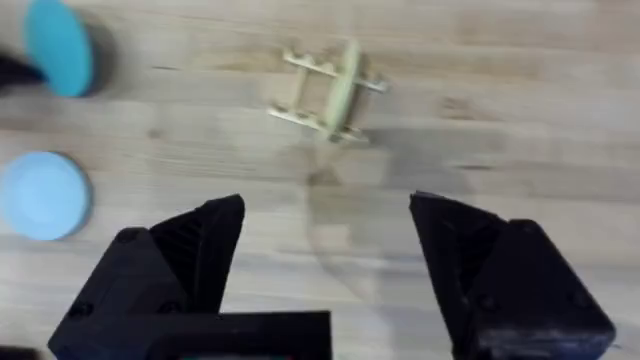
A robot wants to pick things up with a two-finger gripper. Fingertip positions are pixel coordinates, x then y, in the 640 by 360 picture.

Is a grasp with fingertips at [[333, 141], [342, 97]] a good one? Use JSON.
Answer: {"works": false, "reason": "finger_hits_object"}

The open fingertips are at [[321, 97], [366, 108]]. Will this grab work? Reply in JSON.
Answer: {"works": true}

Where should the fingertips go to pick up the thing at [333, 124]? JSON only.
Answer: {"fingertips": [[332, 88], [362, 96]]}

